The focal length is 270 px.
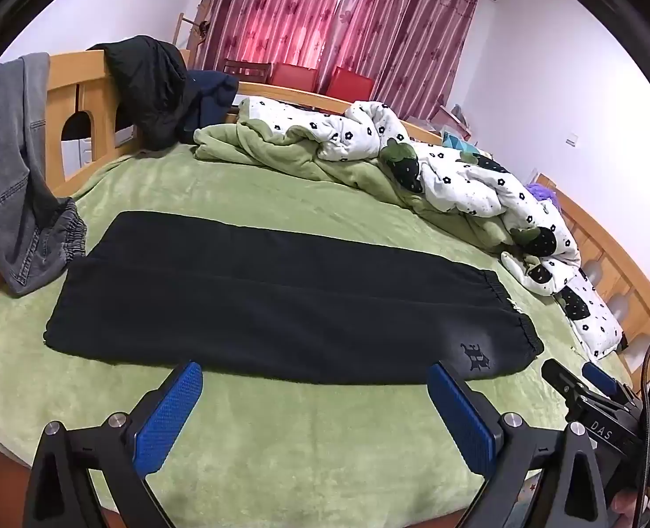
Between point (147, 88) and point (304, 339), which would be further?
point (147, 88)

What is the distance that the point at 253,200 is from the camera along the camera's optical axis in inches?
25.30

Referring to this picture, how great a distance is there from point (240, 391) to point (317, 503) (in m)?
0.157

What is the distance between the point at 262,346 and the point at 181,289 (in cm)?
14.9

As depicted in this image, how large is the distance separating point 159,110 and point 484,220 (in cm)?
111.3

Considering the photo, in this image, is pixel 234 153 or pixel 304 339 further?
pixel 234 153

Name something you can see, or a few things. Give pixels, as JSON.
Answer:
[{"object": "jeans", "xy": [7, 177]}]

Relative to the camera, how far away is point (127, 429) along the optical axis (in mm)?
52

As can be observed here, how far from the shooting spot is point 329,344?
13.80 inches

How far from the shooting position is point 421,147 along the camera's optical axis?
90.8cm

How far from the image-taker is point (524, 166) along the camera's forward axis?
1.427 metres

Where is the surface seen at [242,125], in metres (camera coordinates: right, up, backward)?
(-0.268, 0.464, -0.788)

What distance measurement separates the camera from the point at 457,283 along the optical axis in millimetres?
591

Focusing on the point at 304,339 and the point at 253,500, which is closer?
the point at 253,500

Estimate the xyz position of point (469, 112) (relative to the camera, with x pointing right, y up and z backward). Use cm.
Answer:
(137.0, 146.6, -201.0)

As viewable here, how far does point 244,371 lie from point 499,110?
8.374 ft

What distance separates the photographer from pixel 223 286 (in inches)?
14.96

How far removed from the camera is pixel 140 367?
253 millimetres
